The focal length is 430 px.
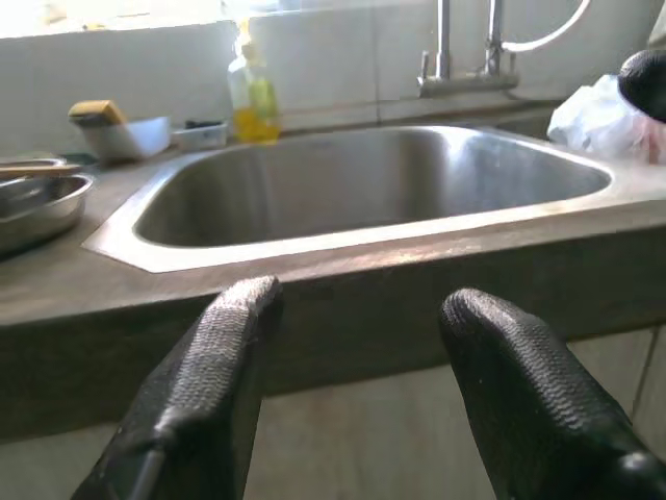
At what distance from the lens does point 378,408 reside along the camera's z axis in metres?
0.30

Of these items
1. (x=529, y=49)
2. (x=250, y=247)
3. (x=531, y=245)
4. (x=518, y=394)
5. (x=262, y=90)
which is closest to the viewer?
(x=518, y=394)

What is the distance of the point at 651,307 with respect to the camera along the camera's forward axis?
0.907 feet

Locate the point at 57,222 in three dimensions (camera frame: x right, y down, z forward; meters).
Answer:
(-0.223, -0.022, 0.339)

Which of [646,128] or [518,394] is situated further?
[646,128]

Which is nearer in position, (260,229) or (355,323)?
(355,323)

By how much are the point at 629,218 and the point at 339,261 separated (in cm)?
19.1

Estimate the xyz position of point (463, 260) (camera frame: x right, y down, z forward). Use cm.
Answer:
(7.5, 0.6, 24.6)

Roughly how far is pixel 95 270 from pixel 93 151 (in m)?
0.42

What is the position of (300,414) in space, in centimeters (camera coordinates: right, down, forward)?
(-2.4, 11.5, 29.6)

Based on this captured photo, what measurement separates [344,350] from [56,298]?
17.4 centimetres

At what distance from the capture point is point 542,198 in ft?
1.59

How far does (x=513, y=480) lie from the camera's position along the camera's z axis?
0.07 metres

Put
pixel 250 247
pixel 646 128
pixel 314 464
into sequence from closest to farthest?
1. pixel 250 247
2. pixel 314 464
3. pixel 646 128

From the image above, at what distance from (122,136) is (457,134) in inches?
19.39

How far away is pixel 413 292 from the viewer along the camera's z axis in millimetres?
247

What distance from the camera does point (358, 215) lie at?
2.454ft

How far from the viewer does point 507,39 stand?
0.74m

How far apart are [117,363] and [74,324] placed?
31 millimetres

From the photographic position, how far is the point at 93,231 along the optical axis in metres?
0.36

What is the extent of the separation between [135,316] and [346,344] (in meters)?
0.12

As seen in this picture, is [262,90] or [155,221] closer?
[155,221]

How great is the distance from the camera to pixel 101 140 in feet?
1.99
